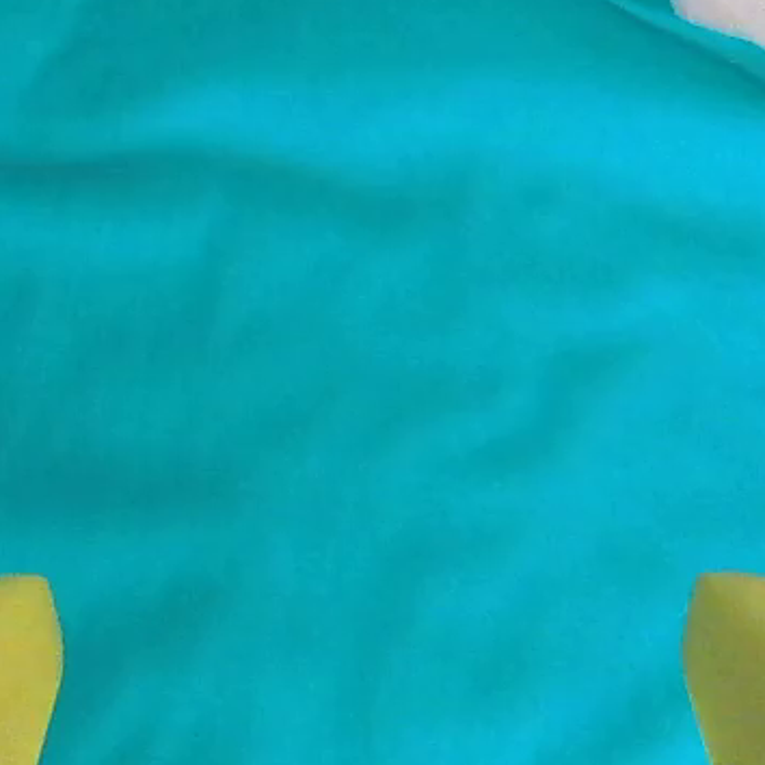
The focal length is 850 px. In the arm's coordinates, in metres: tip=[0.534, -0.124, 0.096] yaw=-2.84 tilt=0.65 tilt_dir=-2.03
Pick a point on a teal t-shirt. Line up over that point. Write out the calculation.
Teal t-shirt: at (238, 221)
Going straight down, the gripper lands at: (191, 491)
Gap right in the image ~ 0.010 m
Gap up in the image ~ 0.049 m
Image right, in the arm's axes = (cos(yaw), sin(yaw)) = (cos(-2.84), sin(-2.84)) = (-0.955, -0.297)
Image up, in the arm's axes = (-sin(yaw), cos(yaw)) = (0.297, -0.955)
Move = gap right * image right + gap up * image up = 0.010 * (-0.955, -0.297) + 0.049 * (0.297, -0.955) = (0.005, -0.050) m
Target = tip + move = (0.534, -0.124) + (0.005, -0.050) = (0.539, -0.174) m
Length of the move = sqrt(0.005**2 + (-0.050)**2) = 0.050 m
Lined up before moving (within 0.02 m)? 0.050 >= 0.02, so no
